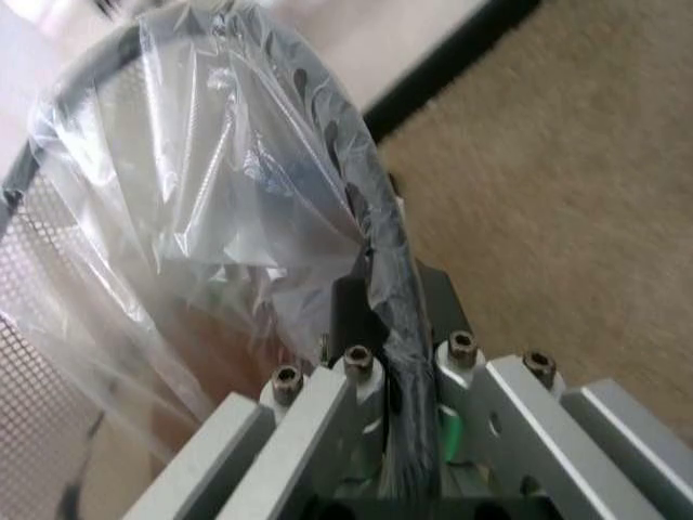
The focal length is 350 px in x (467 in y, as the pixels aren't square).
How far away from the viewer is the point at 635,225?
1.002ft

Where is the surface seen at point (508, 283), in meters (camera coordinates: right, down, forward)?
(0.166, 0.016, 0.352)

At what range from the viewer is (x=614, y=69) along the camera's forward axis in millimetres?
349

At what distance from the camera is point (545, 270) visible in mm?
336

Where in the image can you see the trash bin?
(391,294)

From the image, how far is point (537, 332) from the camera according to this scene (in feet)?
1.074

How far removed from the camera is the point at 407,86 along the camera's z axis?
0.444 metres

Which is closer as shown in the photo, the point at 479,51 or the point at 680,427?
the point at 680,427

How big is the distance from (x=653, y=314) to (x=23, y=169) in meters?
0.431

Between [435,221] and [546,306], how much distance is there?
0.136m

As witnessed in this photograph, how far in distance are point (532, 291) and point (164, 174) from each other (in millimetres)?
322

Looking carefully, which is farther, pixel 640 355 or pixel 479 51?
pixel 479 51

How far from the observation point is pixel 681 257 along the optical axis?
28.2 centimetres

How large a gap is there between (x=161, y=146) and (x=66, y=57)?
26.7 cm

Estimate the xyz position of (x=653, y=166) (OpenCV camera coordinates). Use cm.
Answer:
(27.7, -6.4, 30.9)

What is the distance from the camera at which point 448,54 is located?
16.80 inches

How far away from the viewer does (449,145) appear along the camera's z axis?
430mm

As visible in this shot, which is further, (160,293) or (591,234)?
(591,234)
